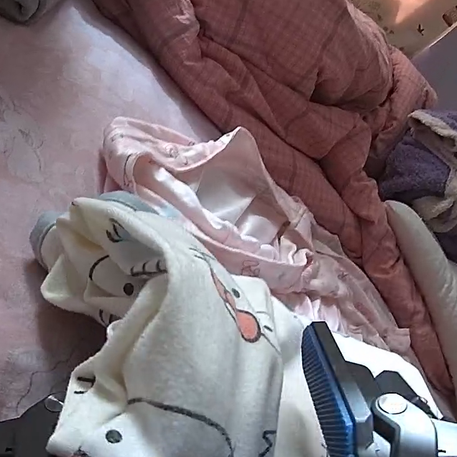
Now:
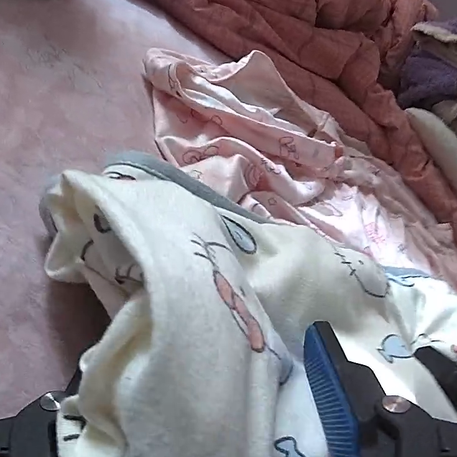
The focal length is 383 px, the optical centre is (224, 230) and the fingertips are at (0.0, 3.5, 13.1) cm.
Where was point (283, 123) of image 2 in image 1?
[252, 226]
